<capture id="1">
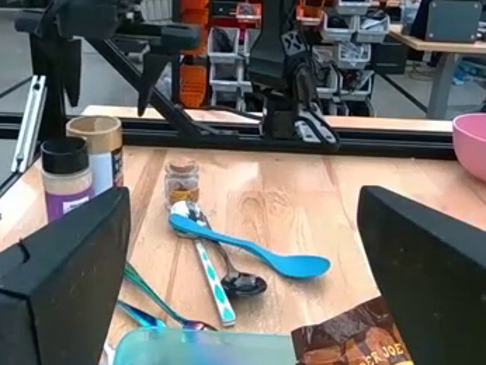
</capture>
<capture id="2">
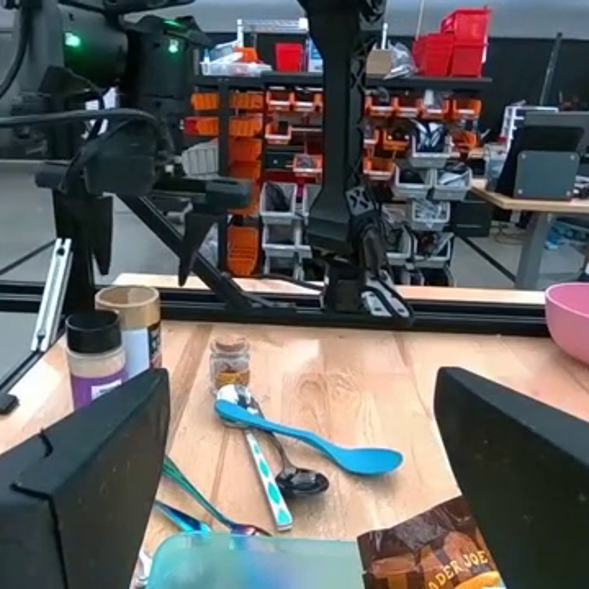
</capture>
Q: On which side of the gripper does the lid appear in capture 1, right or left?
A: left
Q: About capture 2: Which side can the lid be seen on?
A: left
